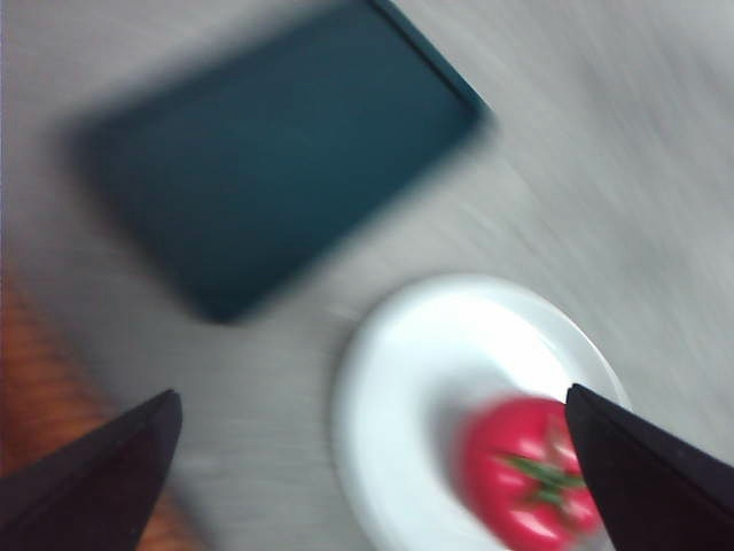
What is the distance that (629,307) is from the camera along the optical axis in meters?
0.388

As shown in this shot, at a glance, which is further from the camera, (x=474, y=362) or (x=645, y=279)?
(x=645, y=279)

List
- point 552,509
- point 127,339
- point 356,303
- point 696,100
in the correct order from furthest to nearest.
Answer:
point 696,100, point 356,303, point 127,339, point 552,509

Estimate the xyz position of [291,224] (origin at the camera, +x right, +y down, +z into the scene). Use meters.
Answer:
(-0.056, -0.035, 0.347)

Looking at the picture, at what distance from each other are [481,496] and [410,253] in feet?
0.533

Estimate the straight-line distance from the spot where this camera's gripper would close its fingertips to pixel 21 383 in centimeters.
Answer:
19.3

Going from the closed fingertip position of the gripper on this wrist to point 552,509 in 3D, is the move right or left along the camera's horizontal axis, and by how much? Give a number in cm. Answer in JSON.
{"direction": "right", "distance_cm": 8.8}

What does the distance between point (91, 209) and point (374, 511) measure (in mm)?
249

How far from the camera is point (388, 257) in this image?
1.177 feet

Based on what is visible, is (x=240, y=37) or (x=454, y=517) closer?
(x=454, y=517)

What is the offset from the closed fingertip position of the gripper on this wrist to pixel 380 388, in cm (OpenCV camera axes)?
(0.2, 4.0, 20.0)

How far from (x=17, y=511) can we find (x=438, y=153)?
35.4 centimetres

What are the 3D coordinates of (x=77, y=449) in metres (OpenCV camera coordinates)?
(-0.053, 0.031, 0.093)

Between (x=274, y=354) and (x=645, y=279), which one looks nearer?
(x=274, y=354)

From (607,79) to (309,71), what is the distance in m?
0.262

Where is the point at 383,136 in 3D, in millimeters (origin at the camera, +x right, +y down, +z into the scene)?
(6, -103, 384)

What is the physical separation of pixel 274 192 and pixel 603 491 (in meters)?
0.290

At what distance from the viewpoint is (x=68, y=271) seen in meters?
0.309

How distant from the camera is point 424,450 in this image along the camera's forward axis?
319 millimetres

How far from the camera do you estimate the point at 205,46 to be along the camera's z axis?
14.96 inches

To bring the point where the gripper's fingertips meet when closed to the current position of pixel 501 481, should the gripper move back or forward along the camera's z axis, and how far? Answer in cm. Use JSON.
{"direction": "forward", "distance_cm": 14.2}

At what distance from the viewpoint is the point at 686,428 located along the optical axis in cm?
36.6

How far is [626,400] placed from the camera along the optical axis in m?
0.361

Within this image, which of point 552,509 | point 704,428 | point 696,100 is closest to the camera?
point 552,509

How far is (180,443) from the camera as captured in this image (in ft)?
0.964

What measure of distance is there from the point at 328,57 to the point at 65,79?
18.1cm

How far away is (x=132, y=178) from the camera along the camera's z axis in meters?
0.333
